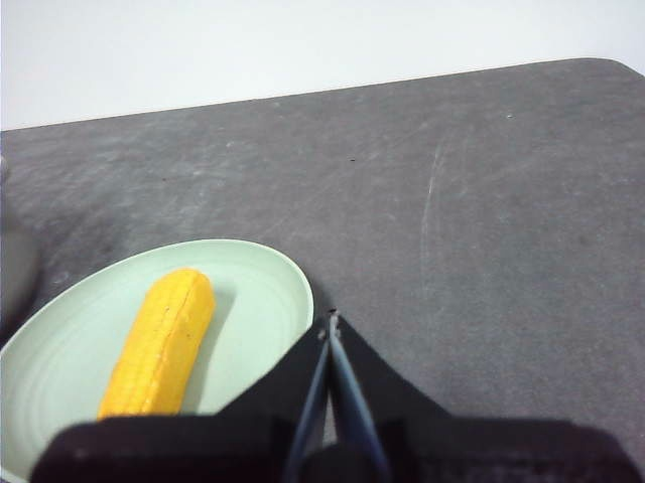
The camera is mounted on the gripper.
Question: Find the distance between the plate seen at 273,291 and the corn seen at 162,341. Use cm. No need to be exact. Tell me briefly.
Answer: roughly 9 cm

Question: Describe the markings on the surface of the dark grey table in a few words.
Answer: Faint, light scratches and scuffs

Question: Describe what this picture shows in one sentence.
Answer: A yellow-orange ear of corn lies on a pale green plate on a dark grey table, with a dark gripper in the foreground.

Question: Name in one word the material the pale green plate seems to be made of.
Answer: Plastic

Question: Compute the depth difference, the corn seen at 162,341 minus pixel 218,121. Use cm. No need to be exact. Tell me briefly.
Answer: Around -45 cm, I think.

